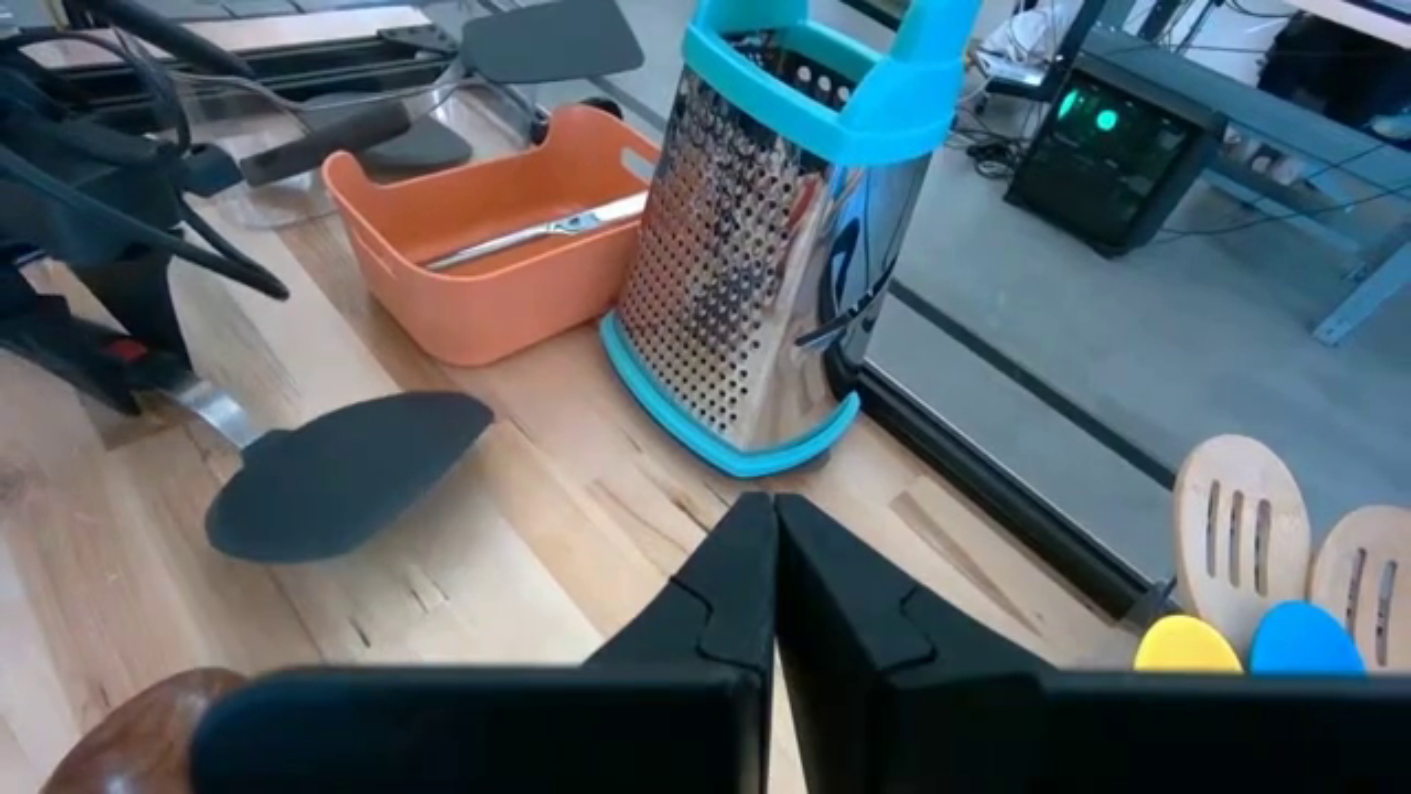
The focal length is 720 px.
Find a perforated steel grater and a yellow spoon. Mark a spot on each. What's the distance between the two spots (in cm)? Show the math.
Perforated steel grater: pixel (810, 120), depth ~ 28.0 cm
Yellow spoon: pixel (1182, 647), depth ~ 26.8 cm
Difference in the image plane ~ 24.5 cm
Depth difference = 28.0 - 26.8 = 1.2 cm
Distance = sqrt(difference in the image plane**2 + depth difference**2) = sqrt(24.5**2 + 1.2**2) = 24.5 cm
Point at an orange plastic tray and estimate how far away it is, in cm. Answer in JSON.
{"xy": [477, 309], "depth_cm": 38.3}
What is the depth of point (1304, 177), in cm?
249.4
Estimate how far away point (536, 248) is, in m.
0.475
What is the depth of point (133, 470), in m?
0.342
